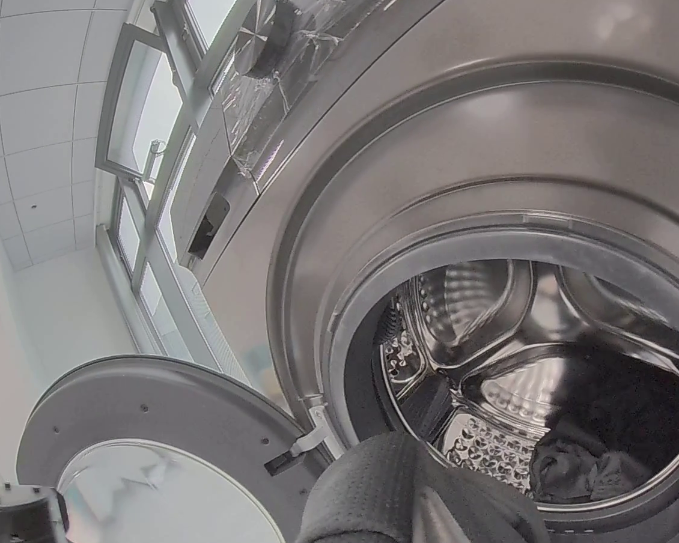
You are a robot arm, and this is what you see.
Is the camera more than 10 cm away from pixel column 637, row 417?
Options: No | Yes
Yes
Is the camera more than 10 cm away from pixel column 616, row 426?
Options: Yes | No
Yes
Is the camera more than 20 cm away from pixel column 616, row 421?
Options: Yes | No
Yes
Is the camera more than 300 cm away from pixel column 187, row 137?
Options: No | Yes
No
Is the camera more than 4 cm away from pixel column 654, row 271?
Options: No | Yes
Yes
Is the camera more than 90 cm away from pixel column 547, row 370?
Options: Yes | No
No
